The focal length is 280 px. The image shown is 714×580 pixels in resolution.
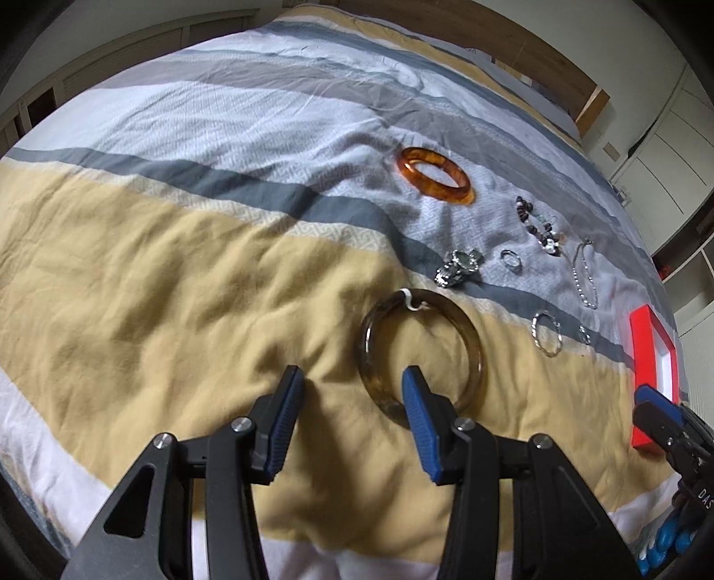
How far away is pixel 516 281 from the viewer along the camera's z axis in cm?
19.6

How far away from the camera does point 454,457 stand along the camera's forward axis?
0.066 metres

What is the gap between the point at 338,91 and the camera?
11.18 inches

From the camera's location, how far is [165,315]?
4.63 inches

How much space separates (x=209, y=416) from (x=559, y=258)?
335mm

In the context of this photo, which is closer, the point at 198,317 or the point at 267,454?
the point at 267,454

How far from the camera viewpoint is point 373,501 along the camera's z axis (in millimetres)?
100

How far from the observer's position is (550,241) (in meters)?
0.242

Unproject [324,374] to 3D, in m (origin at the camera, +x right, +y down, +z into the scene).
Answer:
(-0.013, 0.033, 0.116)

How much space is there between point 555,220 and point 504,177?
0.091 m

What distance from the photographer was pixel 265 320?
12.9 centimetres

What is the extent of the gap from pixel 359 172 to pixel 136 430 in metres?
0.214

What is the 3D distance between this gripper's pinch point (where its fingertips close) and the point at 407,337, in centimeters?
3.4

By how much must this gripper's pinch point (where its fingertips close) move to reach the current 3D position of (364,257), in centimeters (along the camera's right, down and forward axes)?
(0.7, -5.8, 2.1)

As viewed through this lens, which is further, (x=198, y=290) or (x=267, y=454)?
(x=198, y=290)

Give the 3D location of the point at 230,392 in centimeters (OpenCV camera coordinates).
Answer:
(-5.2, 4.0, 10.4)

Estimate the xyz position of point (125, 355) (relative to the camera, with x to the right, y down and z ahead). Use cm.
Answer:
(-11.2, 2.7, 9.8)

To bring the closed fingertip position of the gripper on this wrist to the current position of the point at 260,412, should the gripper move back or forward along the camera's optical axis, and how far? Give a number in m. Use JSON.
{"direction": "back", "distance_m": 0.047}

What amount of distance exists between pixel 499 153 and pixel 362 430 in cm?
41.3

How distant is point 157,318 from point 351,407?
10.7 centimetres

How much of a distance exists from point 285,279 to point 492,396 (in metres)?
0.135

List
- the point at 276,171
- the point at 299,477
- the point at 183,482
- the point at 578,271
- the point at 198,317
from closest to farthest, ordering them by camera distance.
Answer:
the point at 183,482 → the point at 299,477 → the point at 198,317 → the point at 276,171 → the point at 578,271

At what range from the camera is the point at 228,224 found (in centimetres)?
14.8

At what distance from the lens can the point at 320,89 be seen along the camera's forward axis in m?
0.275

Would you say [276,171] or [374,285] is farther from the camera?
[276,171]

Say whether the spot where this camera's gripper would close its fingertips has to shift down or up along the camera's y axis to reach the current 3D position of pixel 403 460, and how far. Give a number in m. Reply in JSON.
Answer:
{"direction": "down", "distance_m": 0.039}

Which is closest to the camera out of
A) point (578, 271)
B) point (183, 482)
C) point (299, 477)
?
point (183, 482)
